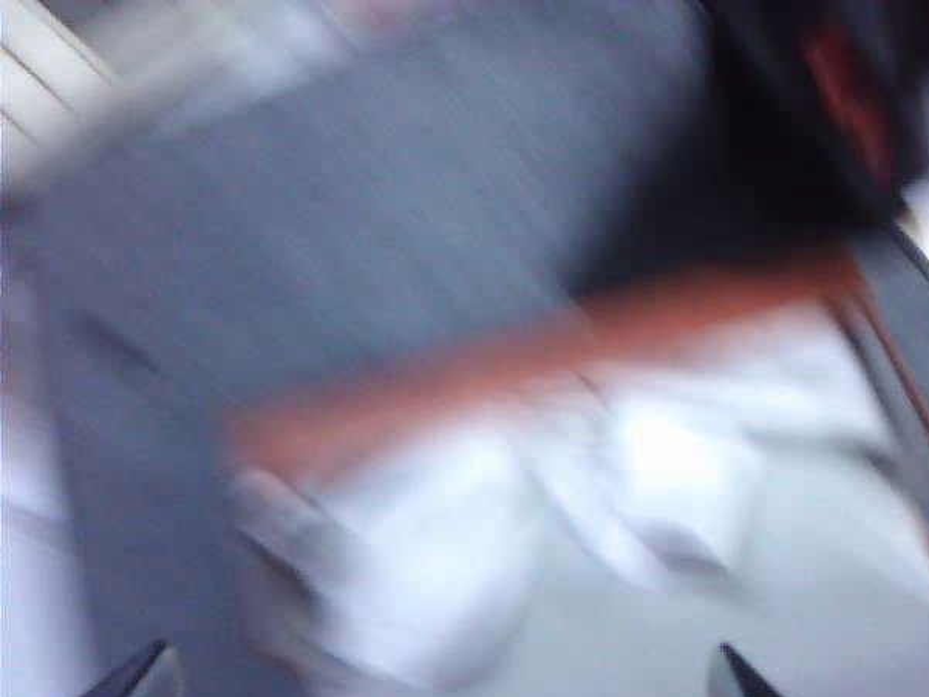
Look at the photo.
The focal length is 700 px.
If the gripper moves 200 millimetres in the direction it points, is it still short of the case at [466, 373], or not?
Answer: No
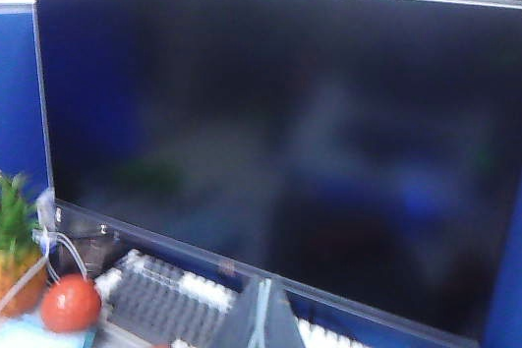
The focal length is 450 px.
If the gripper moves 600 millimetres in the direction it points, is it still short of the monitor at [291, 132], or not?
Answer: No
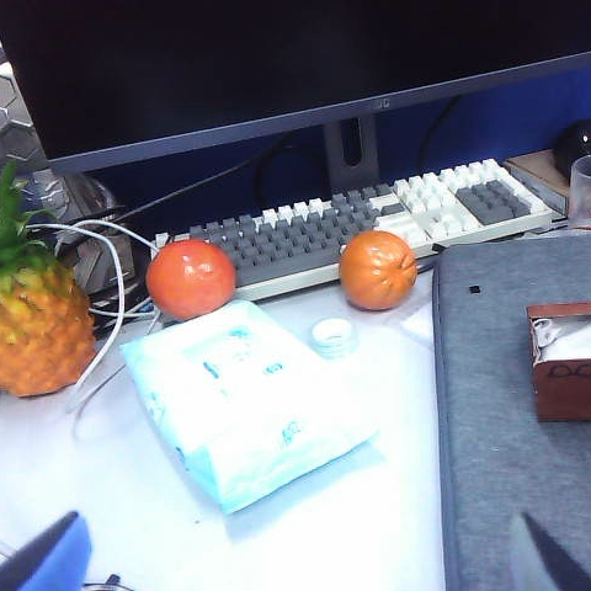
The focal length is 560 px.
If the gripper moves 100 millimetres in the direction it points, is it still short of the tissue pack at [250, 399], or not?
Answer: Yes
